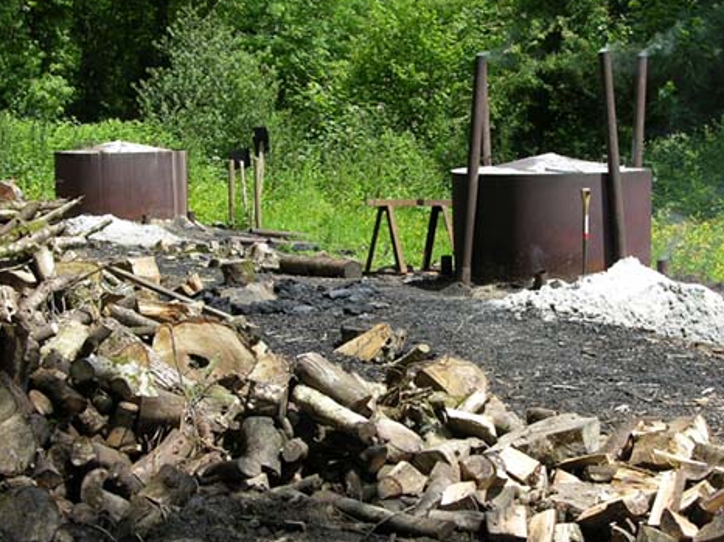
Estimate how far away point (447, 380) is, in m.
6.62
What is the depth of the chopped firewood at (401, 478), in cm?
560.5
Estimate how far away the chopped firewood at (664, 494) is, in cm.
505.5
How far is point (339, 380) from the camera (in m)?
6.00
